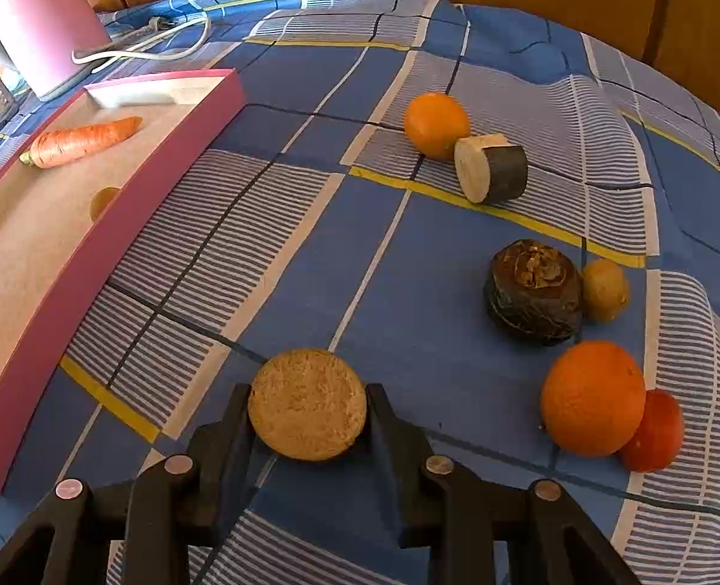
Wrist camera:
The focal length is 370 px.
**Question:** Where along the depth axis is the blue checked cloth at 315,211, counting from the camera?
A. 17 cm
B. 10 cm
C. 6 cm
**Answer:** A

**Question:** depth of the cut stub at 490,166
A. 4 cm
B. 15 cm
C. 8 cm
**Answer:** B

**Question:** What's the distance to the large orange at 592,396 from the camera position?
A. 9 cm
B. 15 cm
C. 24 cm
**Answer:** A

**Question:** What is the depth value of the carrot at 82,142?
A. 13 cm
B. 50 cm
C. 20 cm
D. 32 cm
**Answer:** C

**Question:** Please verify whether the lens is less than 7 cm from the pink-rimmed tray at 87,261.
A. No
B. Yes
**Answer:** A

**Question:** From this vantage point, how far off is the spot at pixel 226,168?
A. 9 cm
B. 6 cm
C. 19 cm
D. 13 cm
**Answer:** C

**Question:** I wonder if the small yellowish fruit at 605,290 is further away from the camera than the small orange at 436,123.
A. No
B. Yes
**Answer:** A

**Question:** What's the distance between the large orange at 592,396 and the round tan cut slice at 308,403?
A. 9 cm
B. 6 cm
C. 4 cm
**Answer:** A

